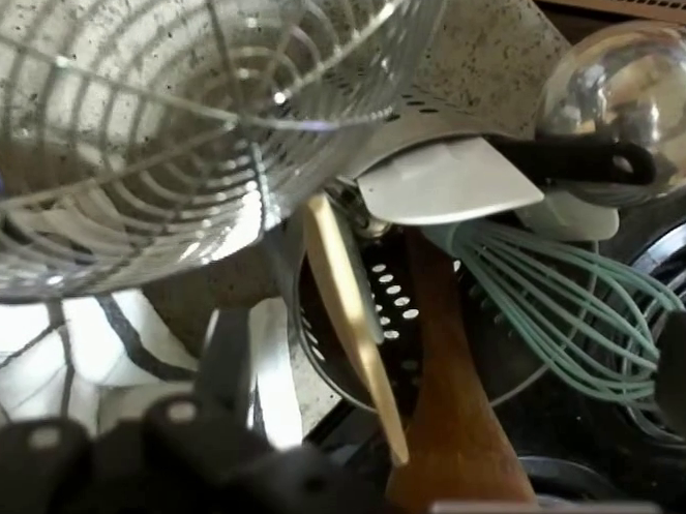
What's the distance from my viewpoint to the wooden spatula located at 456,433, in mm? 284 millimeters
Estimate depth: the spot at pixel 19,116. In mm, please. 391 millimeters
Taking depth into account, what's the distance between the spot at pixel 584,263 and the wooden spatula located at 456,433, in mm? 78 millimeters
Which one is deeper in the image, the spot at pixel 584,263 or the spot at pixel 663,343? the spot at pixel 584,263
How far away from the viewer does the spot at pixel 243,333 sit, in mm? 141 millimeters
